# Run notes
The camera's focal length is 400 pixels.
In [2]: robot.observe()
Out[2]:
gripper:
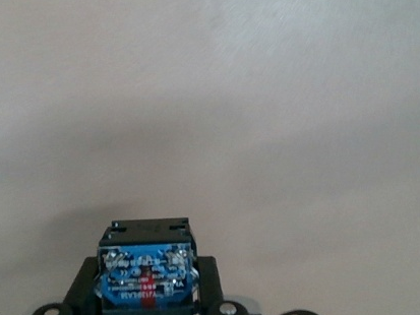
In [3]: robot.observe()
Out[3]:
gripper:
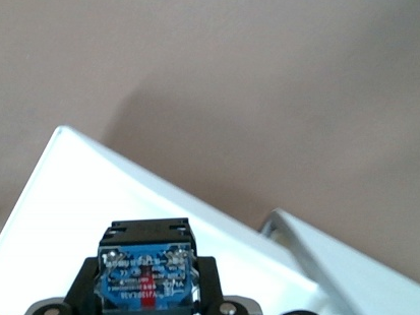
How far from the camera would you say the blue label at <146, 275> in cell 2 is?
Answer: 12.8 cm.
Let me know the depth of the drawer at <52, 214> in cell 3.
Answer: 32.0 cm.
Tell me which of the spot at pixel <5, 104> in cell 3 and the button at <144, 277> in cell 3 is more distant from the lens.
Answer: The spot at pixel <5, 104> in cell 3.
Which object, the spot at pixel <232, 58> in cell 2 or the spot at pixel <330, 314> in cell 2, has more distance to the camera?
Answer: The spot at pixel <330, 314> in cell 2.
